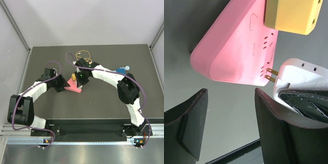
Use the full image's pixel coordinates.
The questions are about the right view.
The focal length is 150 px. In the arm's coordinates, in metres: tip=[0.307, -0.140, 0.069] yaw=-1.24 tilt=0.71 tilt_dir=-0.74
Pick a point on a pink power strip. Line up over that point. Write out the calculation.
Pink power strip: at (231, 53)
Going straight down, the gripper lands at: (204, 69)
Gap right in the picture ≈ 0.007 m
Gap up in the picture ≈ 0.037 m
Picture right, in the arm's axes = (cos(yaw), sin(yaw)) = (cos(-1.24), sin(-1.24)) = (0.325, -0.946)
Picture up, in the arm's axes = (-sin(yaw), cos(yaw)) = (0.946, 0.325)
Move = gap right * picture right + gap up * picture up = 0.007 * (0.325, -0.946) + 0.037 * (0.946, 0.325) = (0.037, 0.005) m
New position = tip + move = (0.307, -0.140) + (0.037, 0.005) = (0.344, -0.135) m
Length of the move = sqrt(0.037^2 + 0.005^2) = 0.037 m
Already lined up (within 0.02 m)? 0.037 >= 0.02, so no
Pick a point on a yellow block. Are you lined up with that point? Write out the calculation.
Yellow block: at (294, 7)
Going straight down, the gripper lands at: (204, 69)
Gap right in the picture ≈ 0.058 m
Gap up in the picture ≈ 0.074 m
Picture right, in the arm's axes = (cos(yaw), sin(yaw)) = (cos(-1.24), sin(-1.24)) = (0.325, -0.946)
Picture up, in the arm's axes = (-sin(yaw), cos(yaw)) = (0.946, 0.325)
Move = gap right * picture right + gap up * picture up = 0.058 * (0.325, -0.946) + 0.074 * (0.946, 0.325) = (0.089, -0.031) m
New position = tip + move = (0.307, -0.140) + (0.089, -0.031) = (0.396, -0.171) m
Length of the move = sqrt(0.089^2 + (-0.031)^2) = 0.094 m
Lined up (within 0.02 m)? 0.094 >= 0.02, so no
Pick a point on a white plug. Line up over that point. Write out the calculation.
White plug: at (304, 76)
Going straight down, the gripper lands at: (204, 69)
Gap right in the picture ≈ 0.074 m
Gap up in the picture ≈ 0.005 m (measured parallel to the ground, though from here the point appears below the landing spot)
Picture right, in the arm's axes = (cos(yaw), sin(yaw)) = (cos(-1.24), sin(-1.24)) = (0.325, -0.946)
Picture up, in the arm's axes = (-sin(yaw), cos(yaw)) = (0.946, 0.325)
Move = gap right * picture right + gap up * picture up = 0.074 * (0.325, -0.946) + 0.005 * (0.946, 0.325) = (0.029, -0.068) m
New position = tip + move = (0.307, -0.140) + (0.029, -0.068) = (0.336, -0.208) m
Length of the move = sqrt(0.029^2 + (-0.068)^2) = 0.074 m
Already lined up (within 0.02 m)? 0.074 >= 0.02, so no
